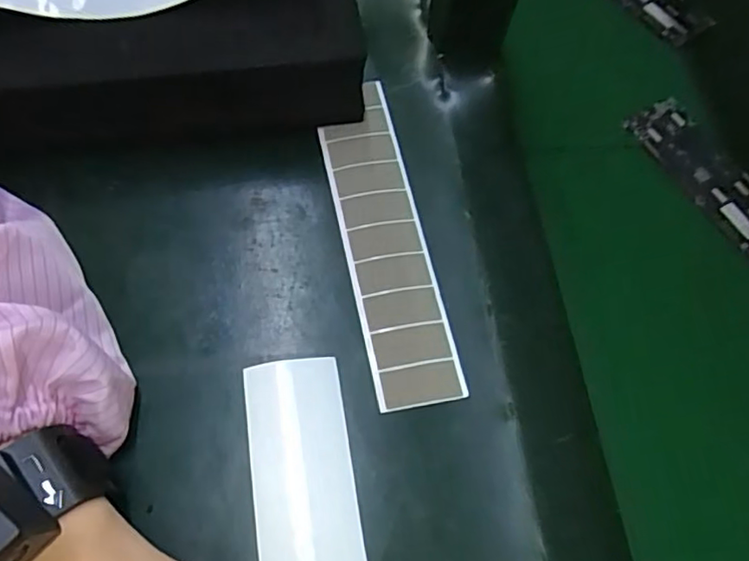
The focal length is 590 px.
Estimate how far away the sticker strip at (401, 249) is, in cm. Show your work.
Opposite edges: (367, 82), (447, 403)
Actual size ≈ 18.9 cm
Size in the image = √((447 − 367)² + (403 − 82)²) = 331 px
Depth = focal length × actual size / size in the image = 590 × 18.9 / 331 = 33.7 cm
